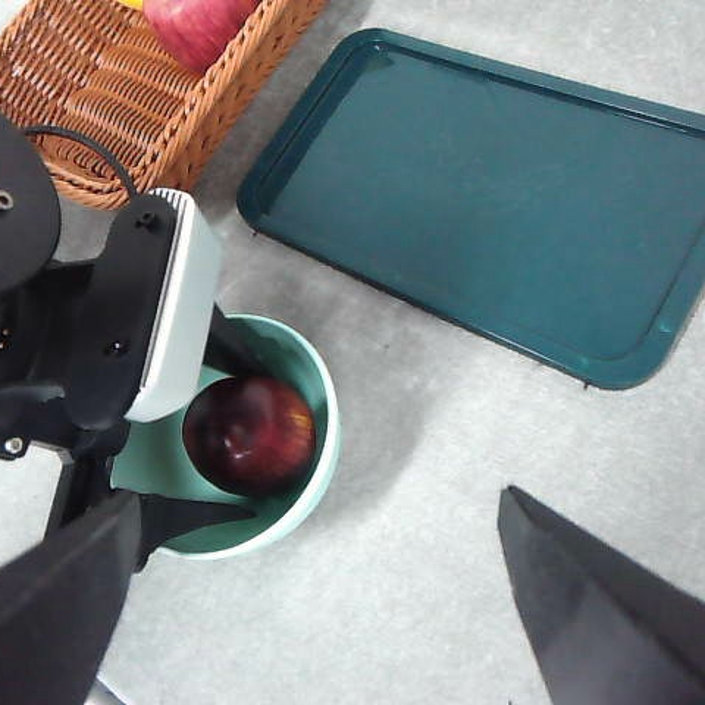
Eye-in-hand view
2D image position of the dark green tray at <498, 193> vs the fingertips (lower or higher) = higher
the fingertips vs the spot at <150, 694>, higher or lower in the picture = higher
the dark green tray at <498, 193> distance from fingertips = 11.9 inches
